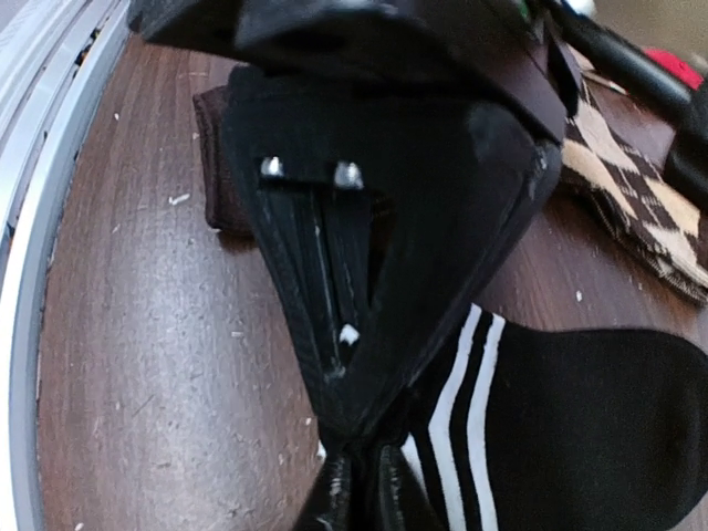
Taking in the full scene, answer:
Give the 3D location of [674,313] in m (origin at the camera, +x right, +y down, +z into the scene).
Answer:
(0.149, 0.024, 0.133)

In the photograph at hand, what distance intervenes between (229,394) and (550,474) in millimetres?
100

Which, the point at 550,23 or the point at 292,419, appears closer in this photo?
the point at 550,23

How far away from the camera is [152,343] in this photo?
10.2 centimetres

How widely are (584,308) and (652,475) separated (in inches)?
2.80

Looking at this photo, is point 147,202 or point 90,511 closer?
point 90,511

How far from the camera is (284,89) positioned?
0.210ft

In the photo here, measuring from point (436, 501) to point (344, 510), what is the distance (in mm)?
37

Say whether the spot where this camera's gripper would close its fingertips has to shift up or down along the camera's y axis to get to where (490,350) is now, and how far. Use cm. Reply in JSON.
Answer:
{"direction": "up", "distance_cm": 2.8}

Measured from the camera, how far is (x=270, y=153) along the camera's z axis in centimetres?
7.2

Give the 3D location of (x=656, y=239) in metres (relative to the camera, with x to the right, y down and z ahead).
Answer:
(0.137, -0.011, 0.135)

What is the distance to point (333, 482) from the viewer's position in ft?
0.239

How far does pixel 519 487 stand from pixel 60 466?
0.463ft

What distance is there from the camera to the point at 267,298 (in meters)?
0.114

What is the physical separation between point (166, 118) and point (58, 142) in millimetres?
57

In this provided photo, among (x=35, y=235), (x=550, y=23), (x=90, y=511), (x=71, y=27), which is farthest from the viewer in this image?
(x=71, y=27)

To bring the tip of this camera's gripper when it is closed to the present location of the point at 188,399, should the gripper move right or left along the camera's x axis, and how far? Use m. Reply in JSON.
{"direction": "left", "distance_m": 0.051}

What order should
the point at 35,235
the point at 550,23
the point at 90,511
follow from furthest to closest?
1. the point at 35,235
2. the point at 90,511
3. the point at 550,23

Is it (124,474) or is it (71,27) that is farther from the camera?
(71,27)

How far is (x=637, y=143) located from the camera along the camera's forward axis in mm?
185

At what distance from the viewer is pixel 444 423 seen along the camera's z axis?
9.8 centimetres

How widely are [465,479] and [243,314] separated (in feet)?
0.268

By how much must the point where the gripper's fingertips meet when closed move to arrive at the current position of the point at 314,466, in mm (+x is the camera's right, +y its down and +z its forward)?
(-14, 2, 2)

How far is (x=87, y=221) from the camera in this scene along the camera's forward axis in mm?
115

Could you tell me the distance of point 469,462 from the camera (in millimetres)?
94

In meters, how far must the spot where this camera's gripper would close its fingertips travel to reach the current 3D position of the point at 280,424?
0.026

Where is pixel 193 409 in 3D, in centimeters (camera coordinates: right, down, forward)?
(-4.8, 4.2, 9.6)
